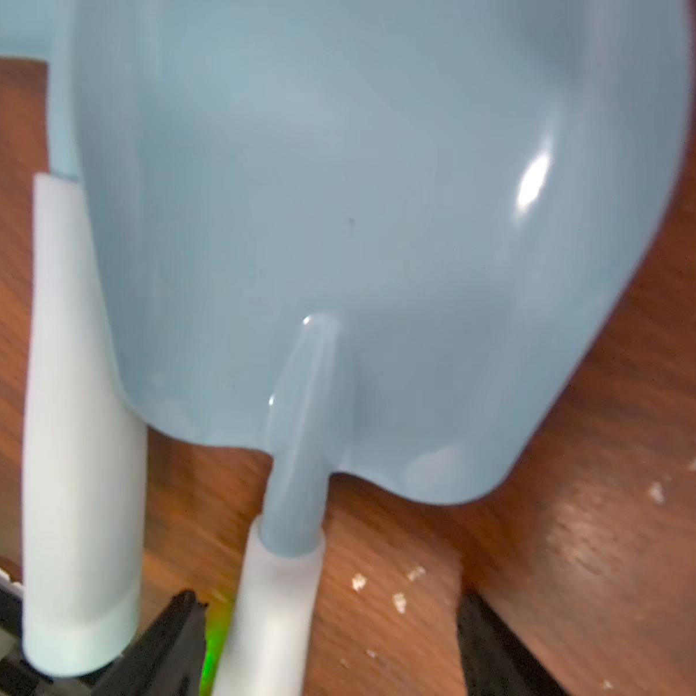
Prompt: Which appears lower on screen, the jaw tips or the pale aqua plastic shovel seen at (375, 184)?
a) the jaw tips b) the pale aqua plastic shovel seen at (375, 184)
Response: a

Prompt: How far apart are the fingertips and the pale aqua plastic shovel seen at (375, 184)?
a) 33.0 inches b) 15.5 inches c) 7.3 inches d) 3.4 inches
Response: d

